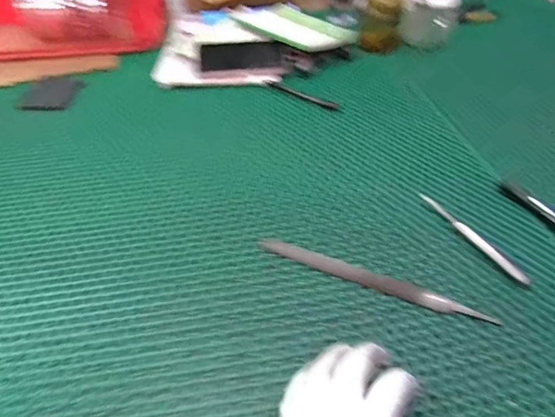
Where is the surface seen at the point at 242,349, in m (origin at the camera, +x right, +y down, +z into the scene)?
(-0.034, 0.133, 0.374)

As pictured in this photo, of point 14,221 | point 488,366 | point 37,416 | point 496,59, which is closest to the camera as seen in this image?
point 37,416

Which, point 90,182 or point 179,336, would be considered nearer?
point 179,336

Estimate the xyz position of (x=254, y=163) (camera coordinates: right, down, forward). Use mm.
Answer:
(-34, -64, 566)

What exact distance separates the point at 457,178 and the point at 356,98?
22.7 cm

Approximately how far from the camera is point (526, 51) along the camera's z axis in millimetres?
968

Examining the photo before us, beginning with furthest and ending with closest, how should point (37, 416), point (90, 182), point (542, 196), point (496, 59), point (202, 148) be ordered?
1. point (496, 59)
2. point (542, 196)
3. point (202, 148)
4. point (90, 182)
5. point (37, 416)

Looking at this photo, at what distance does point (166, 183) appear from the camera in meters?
0.530

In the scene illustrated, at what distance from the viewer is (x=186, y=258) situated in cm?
44.4

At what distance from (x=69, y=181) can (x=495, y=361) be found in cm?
53.2

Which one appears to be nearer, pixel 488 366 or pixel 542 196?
pixel 488 366

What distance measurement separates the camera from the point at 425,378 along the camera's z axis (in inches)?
14.16

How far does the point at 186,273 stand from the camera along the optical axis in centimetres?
42.9

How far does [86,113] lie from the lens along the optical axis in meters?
0.647

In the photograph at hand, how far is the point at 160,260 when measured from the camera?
1.443 feet

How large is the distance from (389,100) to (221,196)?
356 millimetres

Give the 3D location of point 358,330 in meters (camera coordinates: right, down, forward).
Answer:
(0.077, 0.117, 0.390)

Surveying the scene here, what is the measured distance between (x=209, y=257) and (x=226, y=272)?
0.030 meters

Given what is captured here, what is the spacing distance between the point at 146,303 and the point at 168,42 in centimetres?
56.7

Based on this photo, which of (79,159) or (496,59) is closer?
(79,159)

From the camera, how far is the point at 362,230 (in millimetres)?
479

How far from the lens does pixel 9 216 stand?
47.9 centimetres

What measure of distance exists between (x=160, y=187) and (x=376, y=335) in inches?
12.66
